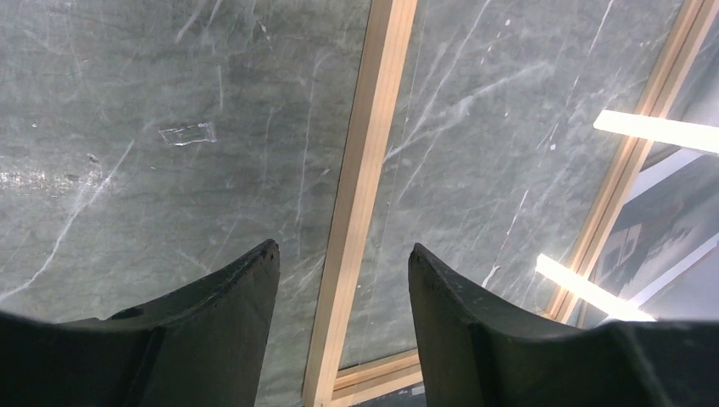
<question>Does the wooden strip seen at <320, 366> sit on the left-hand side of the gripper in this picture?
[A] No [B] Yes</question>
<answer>B</answer>
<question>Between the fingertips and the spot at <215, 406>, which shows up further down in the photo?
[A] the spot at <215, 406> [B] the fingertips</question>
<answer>A</answer>
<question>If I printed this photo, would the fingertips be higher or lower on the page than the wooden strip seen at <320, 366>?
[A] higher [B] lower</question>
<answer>A</answer>
